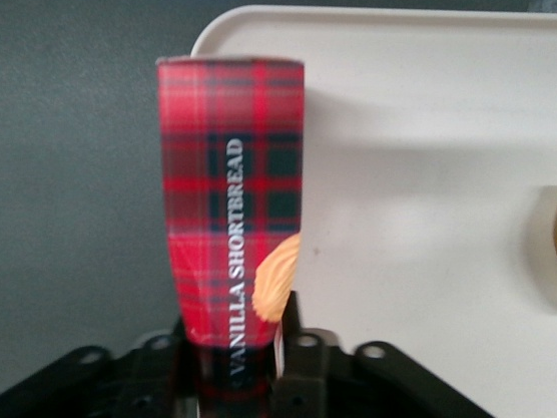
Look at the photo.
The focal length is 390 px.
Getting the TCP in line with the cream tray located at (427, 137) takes 10.0 centimetres to the right and 6.8 centimetres up.
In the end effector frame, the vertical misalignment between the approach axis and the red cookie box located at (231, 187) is 5.9 centimetres up.
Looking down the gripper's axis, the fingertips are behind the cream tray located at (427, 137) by 6.2 centimetres.
